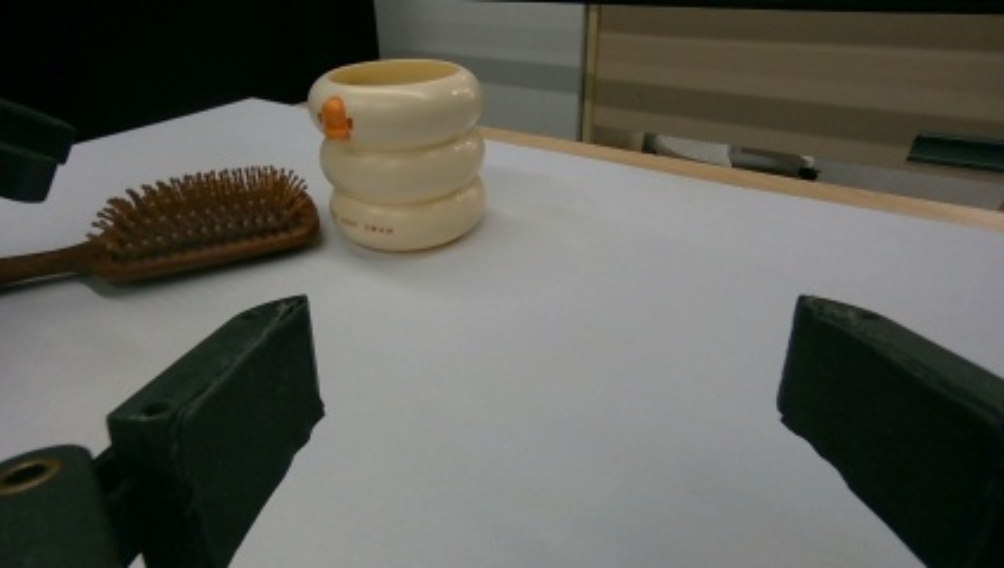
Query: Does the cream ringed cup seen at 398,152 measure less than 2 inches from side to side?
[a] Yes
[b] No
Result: [b] No
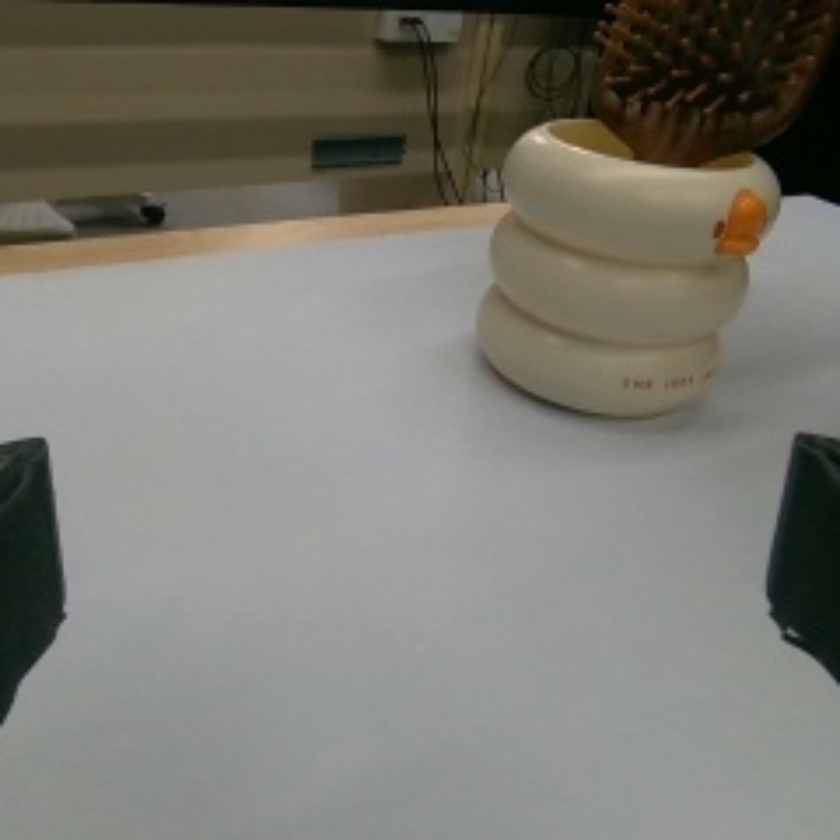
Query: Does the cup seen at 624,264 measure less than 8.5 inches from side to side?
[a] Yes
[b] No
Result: [a] Yes
